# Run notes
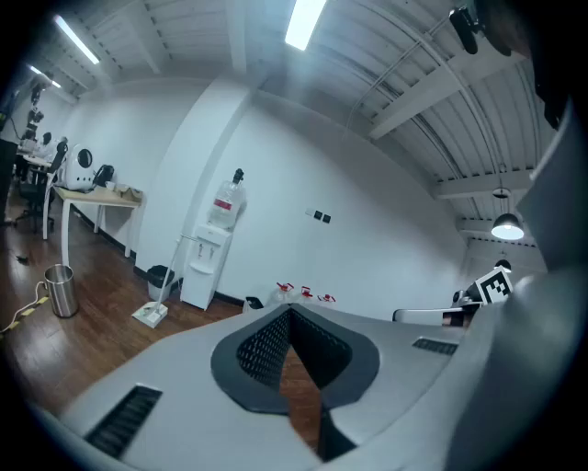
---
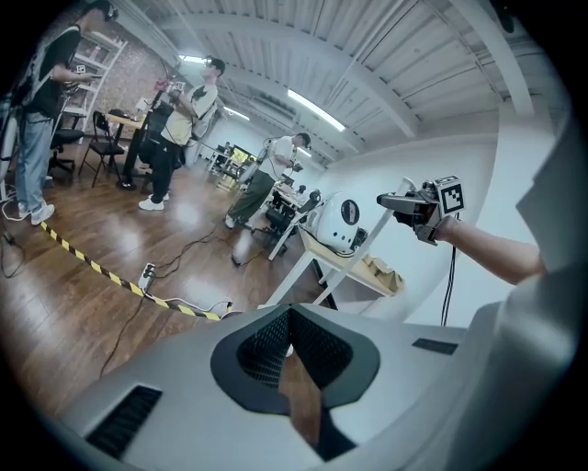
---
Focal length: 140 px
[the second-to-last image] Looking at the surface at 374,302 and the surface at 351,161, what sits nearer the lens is the surface at 351,161.
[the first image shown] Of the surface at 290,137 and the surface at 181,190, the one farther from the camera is the surface at 290,137.
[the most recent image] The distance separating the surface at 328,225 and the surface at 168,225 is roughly 1.56 metres.
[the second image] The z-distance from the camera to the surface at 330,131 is 3.39 metres.
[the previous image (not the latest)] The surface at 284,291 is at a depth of 1.42 metres.
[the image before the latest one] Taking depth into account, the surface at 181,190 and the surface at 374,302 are 3.01 metres apart.
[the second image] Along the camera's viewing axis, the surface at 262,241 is 2.20 metres out.
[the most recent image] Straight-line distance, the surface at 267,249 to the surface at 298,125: 4.38 metres.
